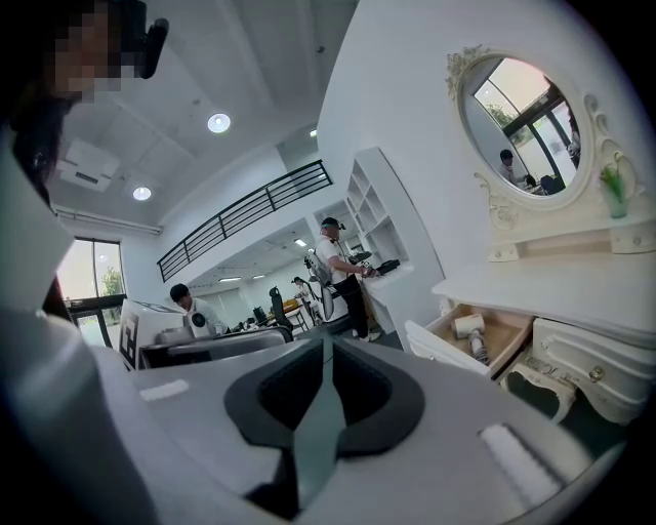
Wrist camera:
Is the surface at [376, 276] at less than 2 m from the camera? Write 1 for yes and 0 for no. 1
Which one's nearer, the surface at [361, 154] or the surface at [223, 191]? The surface at [361, 154] sits closer.
From where the camera stands, is the surface at [436, 292] or the surface at [373, 229] closer? The surface at [436, 292] is in front.
Depth estimate for the surface at [261, 183], please. Approximately 3.59 m.
Please tell me the depth of the surface at [296, 182] as seen from the camera. The surface at [296, 182] sits about 3.42 m away.
Could you tell me how far apart the surface at [261, 183] and the surface at [376, 276] really are? Around 3.72 m.
Measure the surface at [436, 292] to the surface at [223, 191], straight line. Best guess: 4.96 m.
